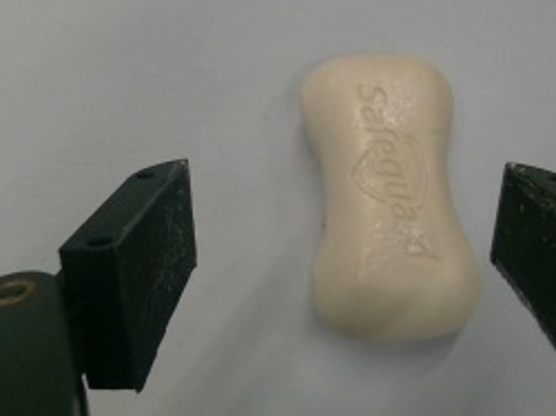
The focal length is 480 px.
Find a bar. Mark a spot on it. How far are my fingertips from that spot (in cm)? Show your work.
Where the fingertips would meet: at (336, 185), depth ~ 10.8 cm
Bar: at (388, 198), depth ~ 14.1 cm
Ahead = object depth - fingertip depth = 14.1 - 10.8 = 3.3 cm
Right of the fingertips ~ 1.7 cm
Down from the fingertips ~ 0.2 cm
Distance = sqrt(ahead**2 + right**2 + down**2) = sqrt(3.3**2 + 1.7**2 + 0.2**2) = 3.7 cm
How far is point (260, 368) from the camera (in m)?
0.156
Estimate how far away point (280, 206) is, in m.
0.172
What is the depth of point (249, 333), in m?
0.159
